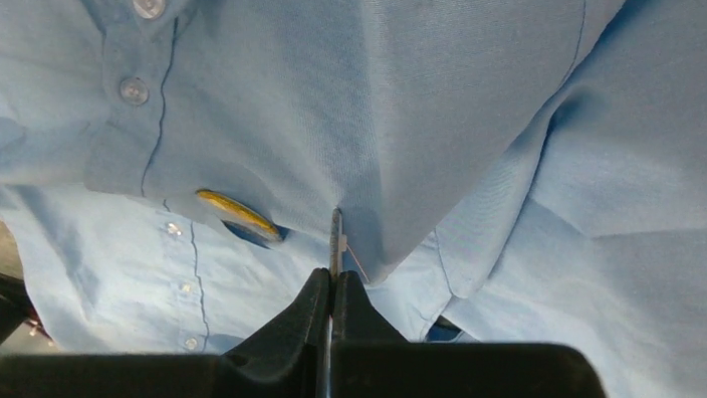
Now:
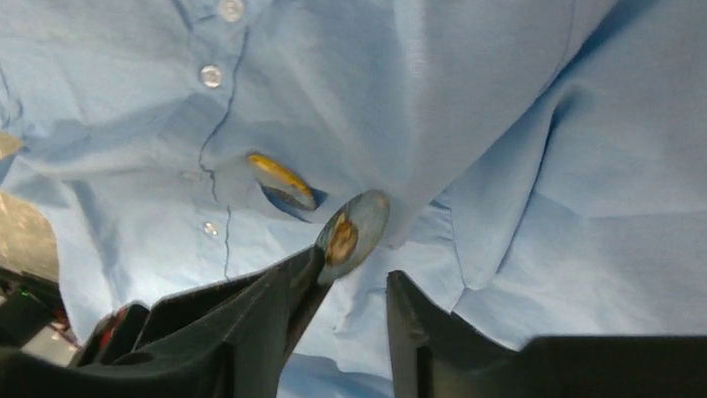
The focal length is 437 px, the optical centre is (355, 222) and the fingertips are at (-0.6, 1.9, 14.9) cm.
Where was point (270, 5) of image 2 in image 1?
out of view
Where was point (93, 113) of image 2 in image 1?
[25, 112]
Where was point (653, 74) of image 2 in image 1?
[677, 73]
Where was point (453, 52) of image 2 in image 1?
[429, 71]
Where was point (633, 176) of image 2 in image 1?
[645, 192]
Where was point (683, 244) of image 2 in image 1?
[699, 264]
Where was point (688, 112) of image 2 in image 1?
out of view
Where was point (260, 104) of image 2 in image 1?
[199, 125]
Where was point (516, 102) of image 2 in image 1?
[513, 123]
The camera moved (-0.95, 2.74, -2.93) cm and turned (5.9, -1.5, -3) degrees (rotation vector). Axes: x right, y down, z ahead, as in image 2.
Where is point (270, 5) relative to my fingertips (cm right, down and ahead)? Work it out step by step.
In image 1: out of view, so can't triangulate
Depth ≈ 19.1 cm
Right of the camera = (x - centre x) * depth / focal length = (270 - 355) * 19.1 / 437 = -3.7 cm
Down from the camera = (y - centre y) * depth / focal length = (5 - 222) * 19.1 / 437 = -9.5 cm
From the fingertips = (right, down, depth) - fingertips = (-3.7, -9.5, 19.1) - (-0.6, 1.9, 14.9) = (-3.1, -11.4, 4.2) cm
Is that point where the fingertips would close? no
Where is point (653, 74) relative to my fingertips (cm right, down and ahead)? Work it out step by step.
In image 1: (677, 73)
Lens distortion: small
Without the rotation = (677, 73) rotated by (-5.9, 1.5, 3) degrees = (692, 136)
Disparity in y = 136 - 74 = 62 px
Pixels from centre = 136 - 222 = -86 px
Depth = (focal length * move down - pixels from centre * move ahead) / disparity = (437 * 2.74 - (-86) * (-2.93)) / 62 = (1197.38 - 251.98) / 62 = 945.4 / 62 = 15.2 cm
Right of the camera ≈ 10.5 cm
Down from the camera ≈ -5.2 cm
From the fingertips = (right, down, depth) - fingertips = (10.5, -5.2, 15.2) - (-0.6, 1.9, 14.9) = (11.1, -7.1, 0.3) cm
Is that point where the fingertips would close? no
